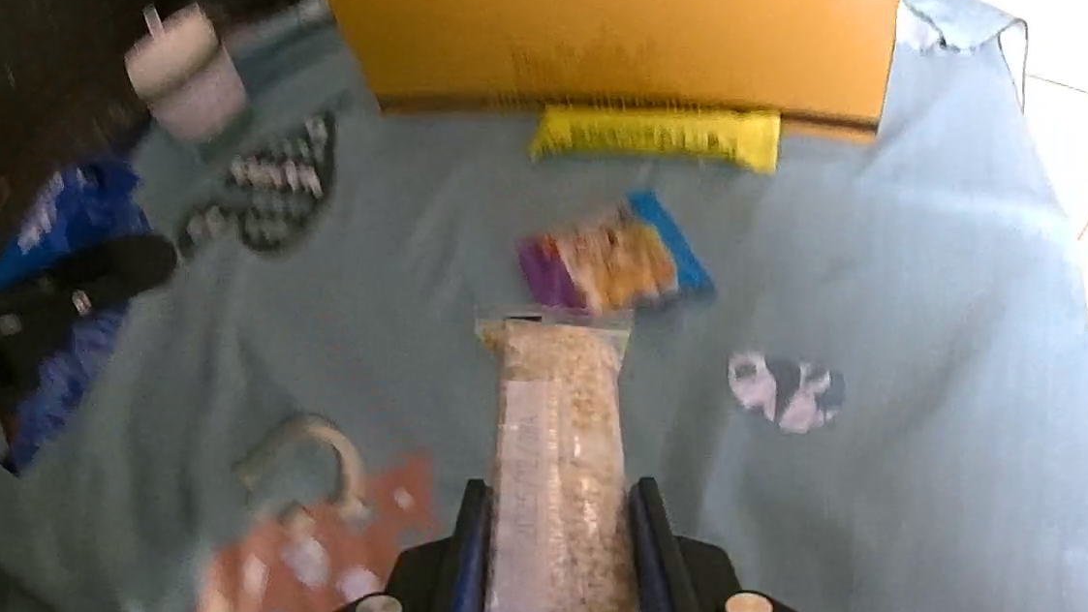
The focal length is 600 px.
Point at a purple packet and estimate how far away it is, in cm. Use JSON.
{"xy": [612, 266], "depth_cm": 26.6}
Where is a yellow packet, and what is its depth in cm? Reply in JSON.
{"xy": [656, 136], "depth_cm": 30.5}
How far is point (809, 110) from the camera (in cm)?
29.9
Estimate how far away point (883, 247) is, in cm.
24.5
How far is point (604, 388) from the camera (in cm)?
14.1
